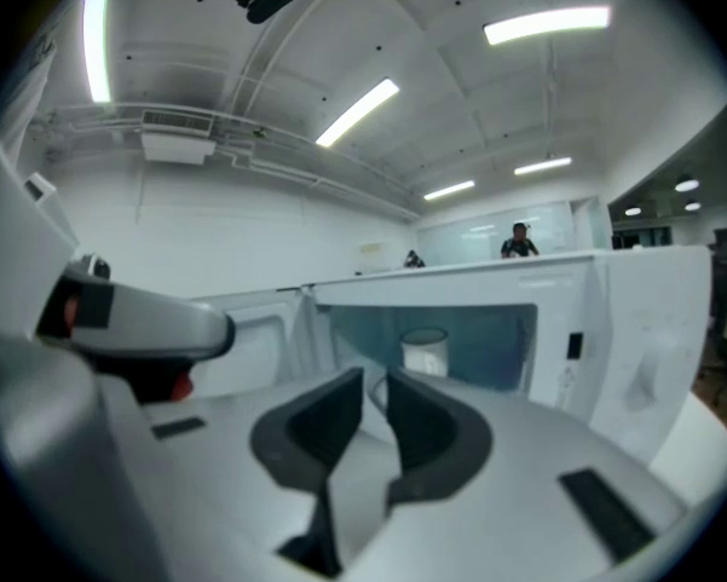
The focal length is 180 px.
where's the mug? the mug is inside the open white box-like appliance.
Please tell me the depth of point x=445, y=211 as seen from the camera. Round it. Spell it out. Four hundred sixty-five centimetres.
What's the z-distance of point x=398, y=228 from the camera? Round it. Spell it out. Four hundred eighty-seven centimetres.
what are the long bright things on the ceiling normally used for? lighting up the room
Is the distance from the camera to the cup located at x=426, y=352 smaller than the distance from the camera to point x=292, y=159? Yes.
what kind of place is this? a white indoor room, like a lab or workshop
